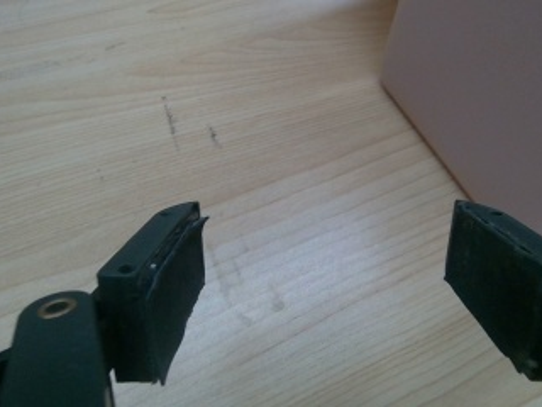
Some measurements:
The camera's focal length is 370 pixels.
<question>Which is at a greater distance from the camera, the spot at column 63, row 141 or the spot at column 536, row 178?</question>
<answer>spot at column 63, row 141</answer>
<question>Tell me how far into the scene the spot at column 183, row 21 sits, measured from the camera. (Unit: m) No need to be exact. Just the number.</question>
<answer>0.25</answer>
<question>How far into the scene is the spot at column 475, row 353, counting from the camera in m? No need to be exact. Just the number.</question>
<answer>0.16</answer>
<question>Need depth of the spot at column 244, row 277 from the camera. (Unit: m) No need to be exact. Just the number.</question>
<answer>0.17</answer>
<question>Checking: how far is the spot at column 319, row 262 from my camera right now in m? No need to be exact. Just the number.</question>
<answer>0.18</answer>
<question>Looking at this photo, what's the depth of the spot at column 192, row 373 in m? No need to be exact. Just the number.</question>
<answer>0.16</answer>
